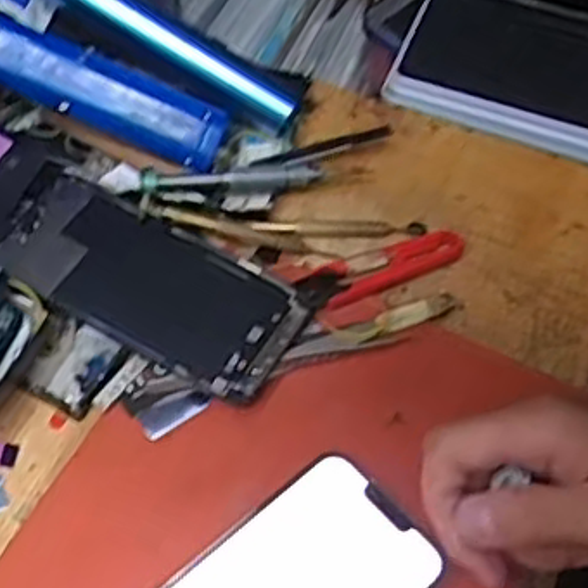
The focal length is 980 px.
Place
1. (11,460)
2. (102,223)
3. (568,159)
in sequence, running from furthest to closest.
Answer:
(568,159) > (102,223) > (11,460)

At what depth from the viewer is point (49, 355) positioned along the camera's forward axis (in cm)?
48.8

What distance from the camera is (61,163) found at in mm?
532

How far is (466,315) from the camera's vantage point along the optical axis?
0.504m

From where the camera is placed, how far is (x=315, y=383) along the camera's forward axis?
47.5 cm

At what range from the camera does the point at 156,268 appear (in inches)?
19.59

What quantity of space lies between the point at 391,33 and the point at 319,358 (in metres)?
0.259

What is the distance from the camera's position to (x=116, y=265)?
1.629 ft

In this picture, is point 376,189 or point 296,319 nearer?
point 296,319

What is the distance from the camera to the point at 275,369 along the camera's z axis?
0.475 m

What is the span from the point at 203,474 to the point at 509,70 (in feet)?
1.142

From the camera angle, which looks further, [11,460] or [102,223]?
[102,223]

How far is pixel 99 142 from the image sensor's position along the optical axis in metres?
0.539

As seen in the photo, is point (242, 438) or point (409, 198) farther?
point (409, 198)

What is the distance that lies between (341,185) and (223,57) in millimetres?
95

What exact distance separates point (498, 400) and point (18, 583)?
24.0 cm

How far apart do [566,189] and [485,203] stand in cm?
4.6

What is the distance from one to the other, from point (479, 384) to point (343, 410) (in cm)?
6.9

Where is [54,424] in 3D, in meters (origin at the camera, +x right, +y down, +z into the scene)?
(-0.115, 0.063, 0.467)

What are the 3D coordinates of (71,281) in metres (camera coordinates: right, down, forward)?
(-0.111, -0.006, 0.484)

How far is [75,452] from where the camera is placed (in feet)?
1.499

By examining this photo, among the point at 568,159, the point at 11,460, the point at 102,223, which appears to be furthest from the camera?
the point at 568,159

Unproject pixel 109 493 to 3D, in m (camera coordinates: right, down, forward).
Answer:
(-0.085, 0.092, 0.445)
